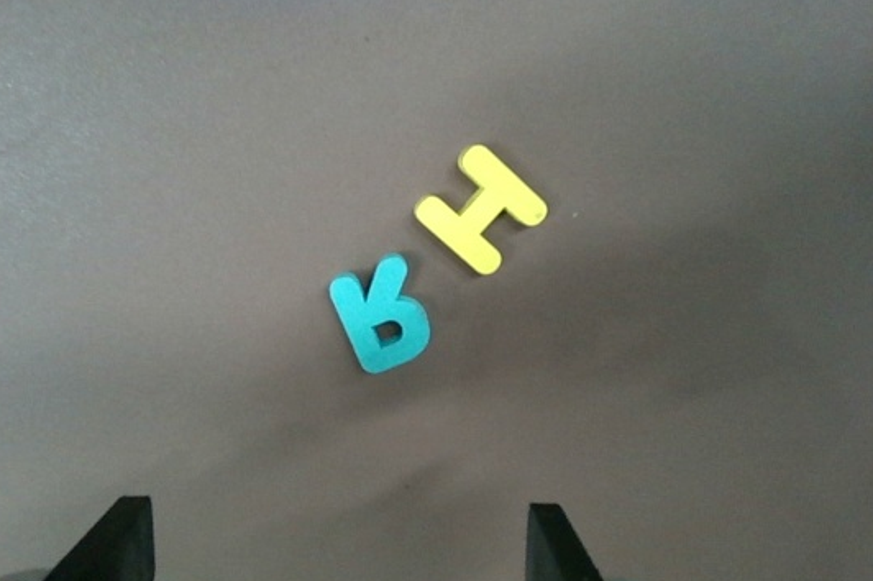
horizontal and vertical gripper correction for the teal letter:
0 inches to the right and 2 inches up
